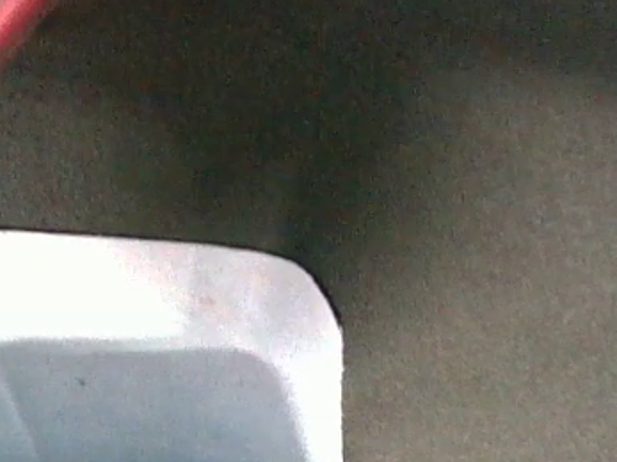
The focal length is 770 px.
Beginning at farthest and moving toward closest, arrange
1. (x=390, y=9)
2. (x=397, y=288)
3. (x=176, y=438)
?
(x=176, y=438) > (x=397, y=288) > (x=390, y=9)

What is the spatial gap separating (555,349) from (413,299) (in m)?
0.018

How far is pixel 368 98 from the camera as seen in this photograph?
83 millimetres

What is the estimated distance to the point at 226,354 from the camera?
0.365ft

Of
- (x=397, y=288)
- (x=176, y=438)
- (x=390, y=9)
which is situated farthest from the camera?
(x=176, y=438)

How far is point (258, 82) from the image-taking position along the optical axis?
0.084 m

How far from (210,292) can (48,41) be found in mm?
40

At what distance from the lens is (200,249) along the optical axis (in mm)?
100

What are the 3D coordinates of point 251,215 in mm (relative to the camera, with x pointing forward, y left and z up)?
(96, 7, 2)

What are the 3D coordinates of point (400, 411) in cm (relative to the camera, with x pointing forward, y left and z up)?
(11.3, -1.2, -2.5)

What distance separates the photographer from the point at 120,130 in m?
0.090

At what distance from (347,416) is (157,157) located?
0.159ft

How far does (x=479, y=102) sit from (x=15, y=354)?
3.19 inches

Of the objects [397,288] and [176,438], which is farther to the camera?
[176,438]

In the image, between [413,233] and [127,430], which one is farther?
[127,430]

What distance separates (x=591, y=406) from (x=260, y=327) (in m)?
0.043

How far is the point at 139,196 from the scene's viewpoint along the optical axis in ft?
0.316

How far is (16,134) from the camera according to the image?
0.305ft

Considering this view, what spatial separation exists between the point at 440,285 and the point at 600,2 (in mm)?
38

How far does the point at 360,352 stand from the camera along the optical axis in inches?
4.22

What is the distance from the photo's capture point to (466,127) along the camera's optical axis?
8.4 cm

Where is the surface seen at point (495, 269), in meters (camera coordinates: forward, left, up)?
(0.095, -0.021, -0.004)

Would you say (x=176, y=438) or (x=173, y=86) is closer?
(x=173, y=86)
